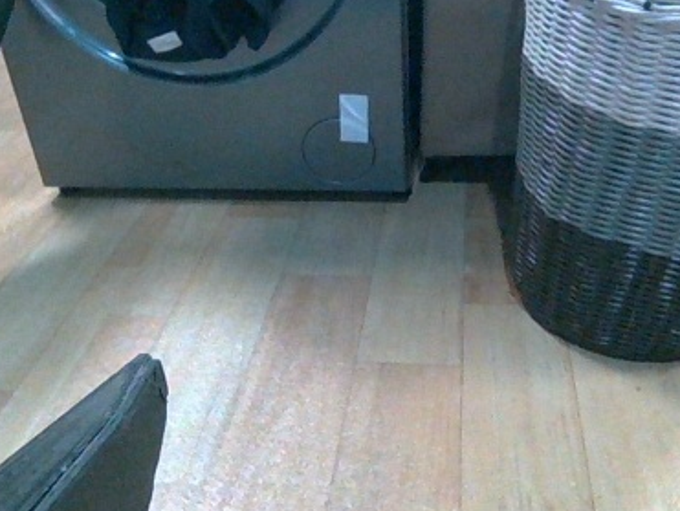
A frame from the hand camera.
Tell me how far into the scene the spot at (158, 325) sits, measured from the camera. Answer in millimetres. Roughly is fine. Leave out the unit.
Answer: 986
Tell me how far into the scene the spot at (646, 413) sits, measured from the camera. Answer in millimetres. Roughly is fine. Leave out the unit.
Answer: 804
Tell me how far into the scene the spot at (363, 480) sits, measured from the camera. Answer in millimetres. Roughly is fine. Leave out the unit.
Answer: 754
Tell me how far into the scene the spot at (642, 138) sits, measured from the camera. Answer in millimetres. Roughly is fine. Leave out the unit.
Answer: 700
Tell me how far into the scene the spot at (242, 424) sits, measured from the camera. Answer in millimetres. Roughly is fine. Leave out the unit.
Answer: 832
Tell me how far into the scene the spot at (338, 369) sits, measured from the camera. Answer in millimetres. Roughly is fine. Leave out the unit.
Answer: 896
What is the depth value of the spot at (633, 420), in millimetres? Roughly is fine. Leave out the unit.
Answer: 795
